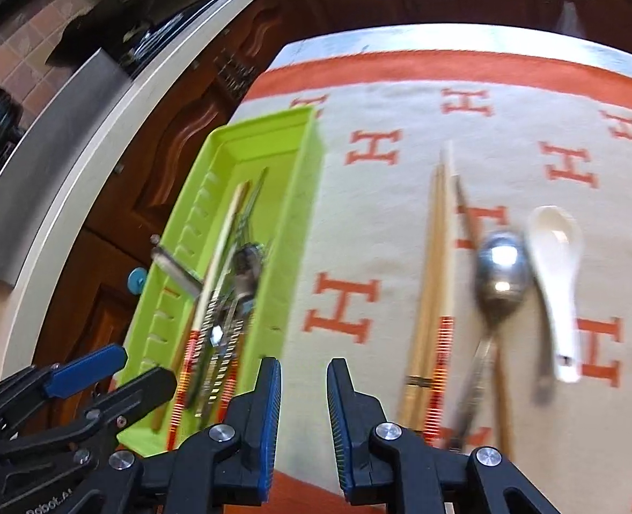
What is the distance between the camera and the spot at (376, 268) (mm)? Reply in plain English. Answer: Along the camera's viewing axis, the spot at (376, 268) is 227 mm out.
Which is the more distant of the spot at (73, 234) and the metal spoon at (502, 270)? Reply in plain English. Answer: Checking the spot at (73, 234) against the metal spoon at (502, 270), the farther from the camera turns out to be the spot at (73, 234).
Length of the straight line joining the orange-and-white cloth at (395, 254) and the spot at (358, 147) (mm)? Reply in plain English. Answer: The vector from the orange-and-white cloth at (395, 254) to the spot at (358, 147) has a length of 117 mm.
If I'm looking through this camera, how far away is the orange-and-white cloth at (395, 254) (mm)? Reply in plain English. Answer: The orange-and-white cloth at (395, 254) sits 226 mm from the camera.
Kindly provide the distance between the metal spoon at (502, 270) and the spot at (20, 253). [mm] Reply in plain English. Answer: The estimated distance from the spot at (20, 253) to the metal spoon at (502, 270) is 495 mm.
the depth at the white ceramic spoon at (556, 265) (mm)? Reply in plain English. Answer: Measured from the camera, the white ceramic spoon at (556, 265) is 175 mm away.
